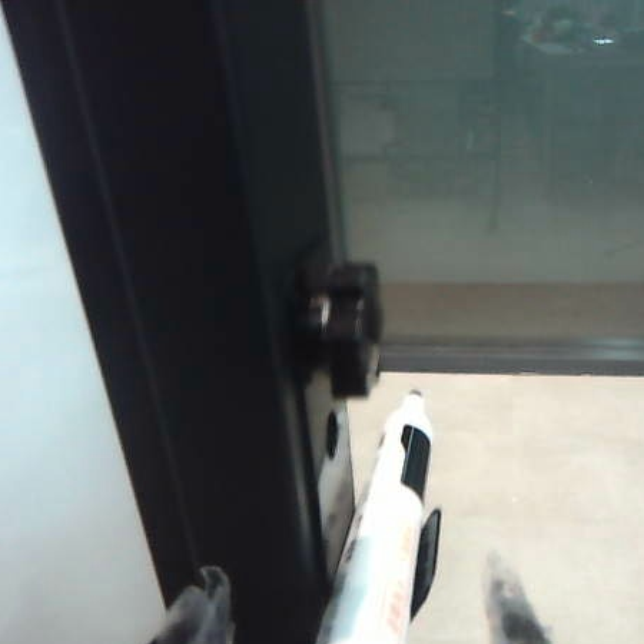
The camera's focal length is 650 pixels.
depth at the black knob seen at (341, 325): 4.0 inches.
fingertip approach distance the pen seen at (379, 567): 0.7 inches.
left-right and up-down from the tool axis to the black knob seen at (341, 325): 0.1 inches to the left, 1.2 inches up.
